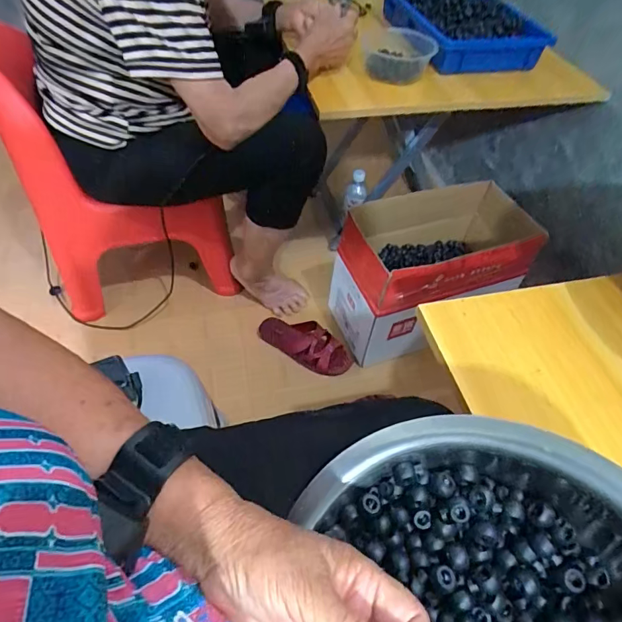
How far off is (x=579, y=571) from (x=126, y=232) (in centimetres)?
89.6

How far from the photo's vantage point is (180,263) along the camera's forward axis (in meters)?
1.179

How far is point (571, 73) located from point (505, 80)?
0.385 feet

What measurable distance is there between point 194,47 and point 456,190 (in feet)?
2.091

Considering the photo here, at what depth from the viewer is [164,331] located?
1.030 m

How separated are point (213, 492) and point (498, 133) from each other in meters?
1.347

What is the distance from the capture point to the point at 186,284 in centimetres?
112.7

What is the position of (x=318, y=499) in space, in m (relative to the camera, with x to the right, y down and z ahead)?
(0.006, 0.149, 0.342)

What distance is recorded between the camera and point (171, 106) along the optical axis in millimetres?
752

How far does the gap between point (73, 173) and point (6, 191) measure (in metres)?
1.003

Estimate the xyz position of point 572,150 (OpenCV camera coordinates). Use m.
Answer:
(0.628, -0.385, 1.034)

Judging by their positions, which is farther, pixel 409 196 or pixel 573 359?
pixel 409 196

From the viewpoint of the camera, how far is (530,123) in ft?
3.691

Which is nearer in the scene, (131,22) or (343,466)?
(343,466)

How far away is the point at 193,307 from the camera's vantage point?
106.7 cm

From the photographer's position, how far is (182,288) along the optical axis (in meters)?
1.106

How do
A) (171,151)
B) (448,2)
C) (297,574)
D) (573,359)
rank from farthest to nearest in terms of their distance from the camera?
1. (448,2)
2. (171,151)
3. (573,359)
4. (297,574)

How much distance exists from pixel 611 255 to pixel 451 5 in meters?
0.723

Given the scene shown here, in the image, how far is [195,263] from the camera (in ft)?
3.880

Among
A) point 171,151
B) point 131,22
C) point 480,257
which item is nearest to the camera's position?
point 131,22

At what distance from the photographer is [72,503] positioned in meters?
0.181

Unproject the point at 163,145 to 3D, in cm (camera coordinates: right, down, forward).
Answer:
(-25.9, -29.1, 75.8)

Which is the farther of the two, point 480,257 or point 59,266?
point 59,266
